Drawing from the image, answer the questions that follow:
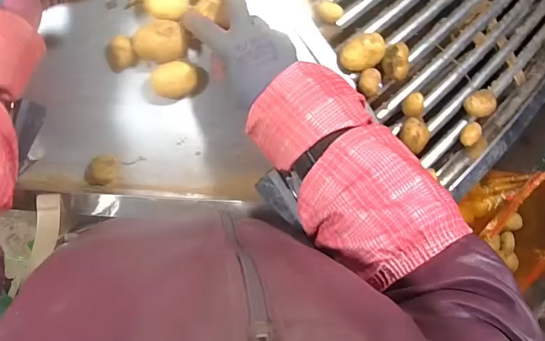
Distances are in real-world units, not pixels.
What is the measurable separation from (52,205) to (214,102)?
21.0 cm

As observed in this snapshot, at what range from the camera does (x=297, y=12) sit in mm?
499

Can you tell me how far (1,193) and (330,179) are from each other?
10.40 inches

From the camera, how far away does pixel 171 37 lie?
42.3 centimetres

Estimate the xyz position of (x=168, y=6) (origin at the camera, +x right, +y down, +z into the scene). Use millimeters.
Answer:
(-108, -181, 435)

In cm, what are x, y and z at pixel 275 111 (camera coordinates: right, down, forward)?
(0.3, -5.3, 38.8)

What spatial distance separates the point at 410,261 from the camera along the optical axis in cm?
31.8

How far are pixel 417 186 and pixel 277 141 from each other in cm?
13.6

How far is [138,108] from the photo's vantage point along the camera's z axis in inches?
18.32

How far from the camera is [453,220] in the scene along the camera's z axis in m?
0.319

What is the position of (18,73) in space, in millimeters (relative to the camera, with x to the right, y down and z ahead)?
(-203, -80, 296)

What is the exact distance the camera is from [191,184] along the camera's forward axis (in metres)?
0.478

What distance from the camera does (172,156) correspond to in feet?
1.553

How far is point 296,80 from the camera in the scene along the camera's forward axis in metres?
0.382

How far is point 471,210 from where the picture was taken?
0.840 meters
